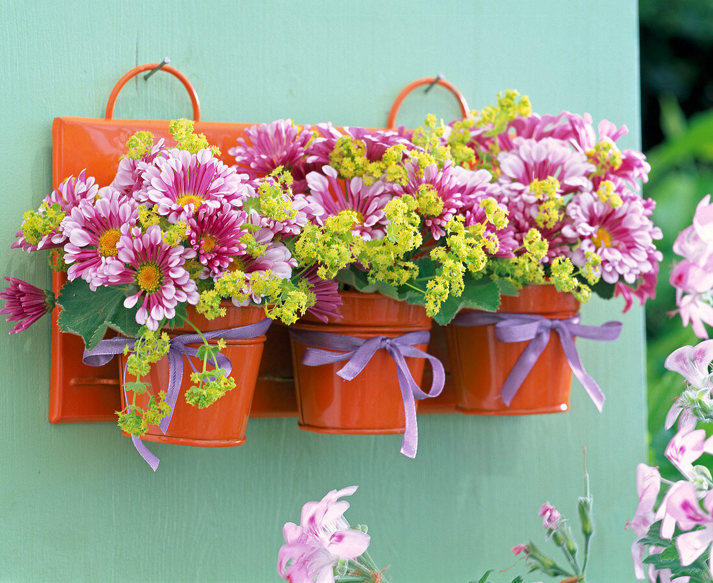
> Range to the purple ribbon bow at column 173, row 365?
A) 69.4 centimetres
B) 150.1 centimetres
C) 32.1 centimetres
A) 69.4 centimetres
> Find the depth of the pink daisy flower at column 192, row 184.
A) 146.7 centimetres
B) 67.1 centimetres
B) 67.1 centimetres
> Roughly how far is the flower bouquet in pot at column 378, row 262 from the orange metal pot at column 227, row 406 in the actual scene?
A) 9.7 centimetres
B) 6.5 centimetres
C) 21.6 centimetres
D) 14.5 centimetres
D) 14.5 centimetres
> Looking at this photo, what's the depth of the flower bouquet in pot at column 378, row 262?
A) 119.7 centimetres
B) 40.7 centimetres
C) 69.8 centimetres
C) 69.8 centimetres
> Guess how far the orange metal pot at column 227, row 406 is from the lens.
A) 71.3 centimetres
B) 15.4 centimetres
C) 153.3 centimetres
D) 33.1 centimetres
A) 71.3 centimetres
